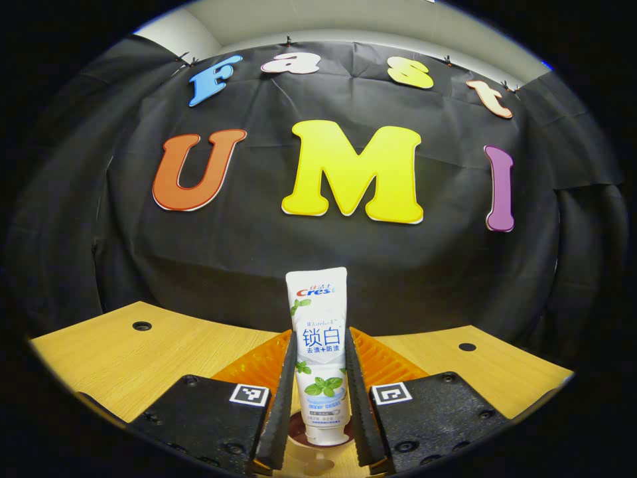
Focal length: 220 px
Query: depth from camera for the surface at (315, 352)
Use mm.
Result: 111
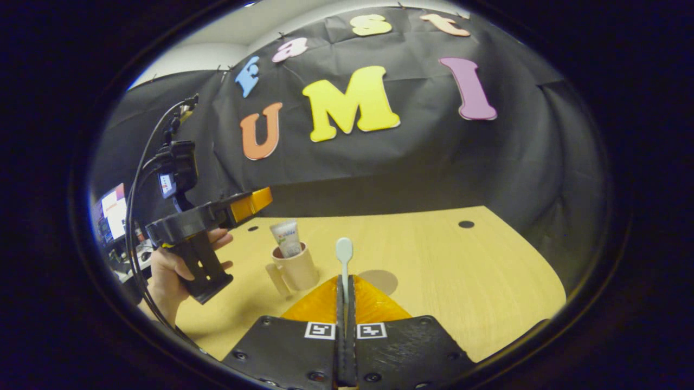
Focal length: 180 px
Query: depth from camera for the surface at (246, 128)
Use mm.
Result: 792
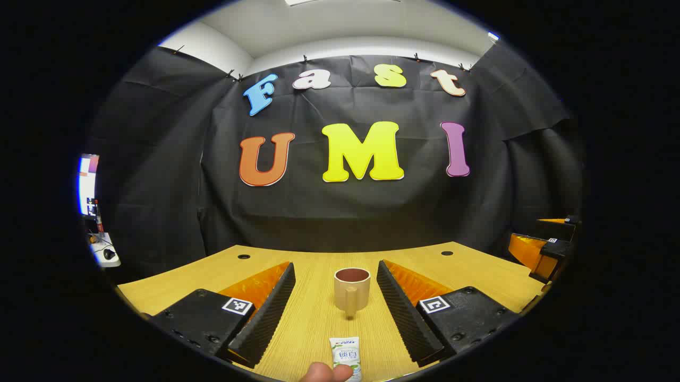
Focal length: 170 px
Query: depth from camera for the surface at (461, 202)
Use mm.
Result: 627
